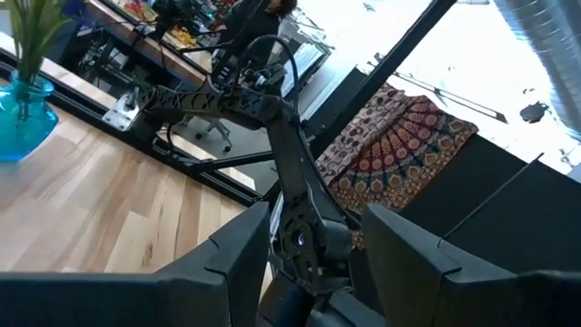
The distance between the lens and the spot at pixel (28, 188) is 16.2 inches.
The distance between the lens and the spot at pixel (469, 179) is 88.3 inches.
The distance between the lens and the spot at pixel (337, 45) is 204.7 inches.
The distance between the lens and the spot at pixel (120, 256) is 16.7 inches.
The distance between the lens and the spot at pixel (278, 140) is 15.8 inches.
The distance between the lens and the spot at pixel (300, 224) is 12.7 inches.
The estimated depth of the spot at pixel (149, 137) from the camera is 26.2 inches.
